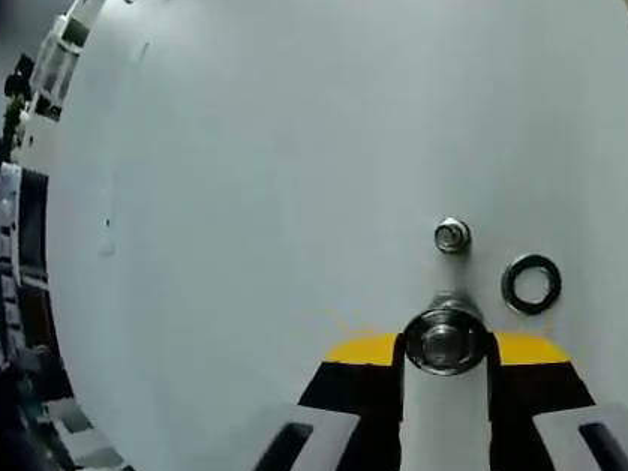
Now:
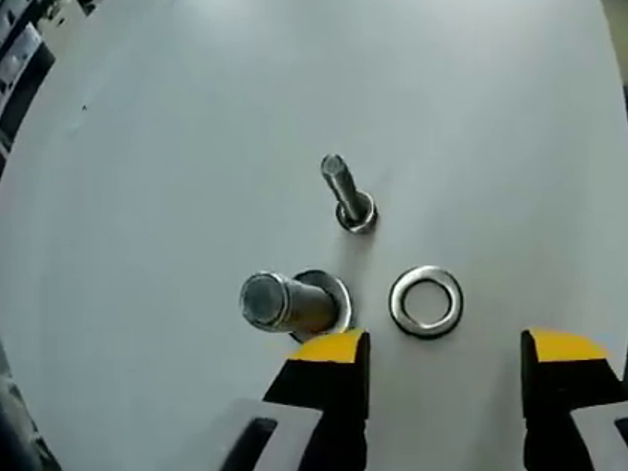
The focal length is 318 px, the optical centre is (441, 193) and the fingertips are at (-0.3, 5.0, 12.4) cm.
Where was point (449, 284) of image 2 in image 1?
[544, 264]
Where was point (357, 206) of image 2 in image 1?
[454, 236]
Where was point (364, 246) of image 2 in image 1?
[465, 259]
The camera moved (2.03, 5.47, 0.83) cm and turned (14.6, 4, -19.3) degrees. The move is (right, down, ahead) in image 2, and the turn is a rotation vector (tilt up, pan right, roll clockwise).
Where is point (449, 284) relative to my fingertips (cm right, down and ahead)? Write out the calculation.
In image 1: (544, 264)
Lens distortion: small
Corrected for the turn = (544, 264) rotated by (-14.6, -4, 19.3) degrees = (484, 383)
Disparity in y = 383 − 284 = 99 px
Pixels from centre = 383 − 193 = 190 px
Depth = (focal length × move down − pixels from centre × move ahead) ÷ disparity = (318 × 5.47 − 190 × 0.83) ÷ 99 = (1739.46 − 157.7) ÷ 99 = 1581.76 ÷ 99 = 16.0 cm
Right of the camera = (x − centre x) × depth ÷ focal length = (449 − 441) × 16.0 ÷ 318 = 0.4 cm
Down from the camera = (y − centre y) × depth ÷ focal length = (284 − 193) × 16.0 ÷ 318 = 4.6 cm
From the fingertips = (right, down, depth) − fingertips = (0.4, 4.6, 16.0) − (-0.3, 5.0, 12.4) = (0.7, -0.4, 3.6) cm
Between the fingers? no
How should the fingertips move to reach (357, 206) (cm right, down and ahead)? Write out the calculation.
In image 1: (454, 236)
Lens distortion: small
Corrected for the turn = (454, 236) rotated by (-14.6, -4, 19.3) degrees = (402, 320)
Disparity in y = 320 − 206 = 114 px
Pixels from centre = 320 − 193 = 127 px
Depth = (focal length × move down − pixels from centre × move ahead) ÷ disparity = (318 × 5.47 − 127 × 0.83) ÷ 114 = (1739.46 − 105.41) ÷ 114 = 1634.05 ÷ 114 = 14.3 cm
Right of the camera = (x − centre x) × depth ÷ focal length = (357 − 441) × 14.3 ÷ 318 = -3.8 cm
Down from the camera = (y − centre y) × depth ÷ focal length = (206 − 193) × 14.3 ÷ 318 = 0.6 cm
From the fingertips = (right, down, depth) − fingertips = (-3.8, 0.6, 14.3) − (-0.3, 5.0, 12.4) = (-3.5, -4.4, 1.9) cm
Between the fingers? no
